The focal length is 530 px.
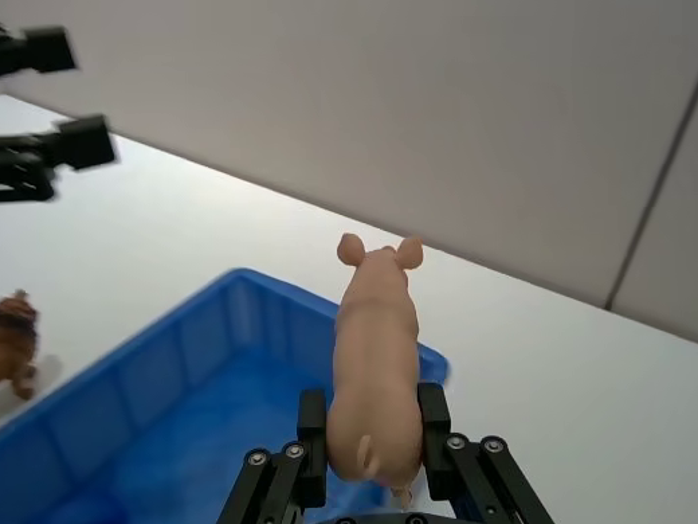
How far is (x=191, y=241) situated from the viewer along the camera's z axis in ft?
1.823

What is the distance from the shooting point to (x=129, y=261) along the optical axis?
52.2cm

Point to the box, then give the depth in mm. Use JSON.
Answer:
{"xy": [184, 413], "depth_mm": 370}

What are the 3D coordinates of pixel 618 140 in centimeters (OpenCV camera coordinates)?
(21.8, -9.9, 42.6)

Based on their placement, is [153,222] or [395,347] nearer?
[395,347]

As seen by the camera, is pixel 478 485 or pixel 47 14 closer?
pixel 478 485

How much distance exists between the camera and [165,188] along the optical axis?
0.645 meters

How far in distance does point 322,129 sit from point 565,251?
28.4cm

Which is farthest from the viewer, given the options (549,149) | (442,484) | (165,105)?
(165,105)

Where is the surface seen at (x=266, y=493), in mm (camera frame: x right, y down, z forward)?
(-22, 61, 138)

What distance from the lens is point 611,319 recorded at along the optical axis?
0.478 m

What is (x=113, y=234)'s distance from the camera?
56.1 cm

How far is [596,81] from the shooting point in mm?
415

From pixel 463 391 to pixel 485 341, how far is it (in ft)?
0.206

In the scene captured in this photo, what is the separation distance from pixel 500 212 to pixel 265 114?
29.2cm

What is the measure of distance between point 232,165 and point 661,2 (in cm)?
48.7

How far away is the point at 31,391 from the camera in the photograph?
1.245ft

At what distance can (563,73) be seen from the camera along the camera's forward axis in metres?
0.426
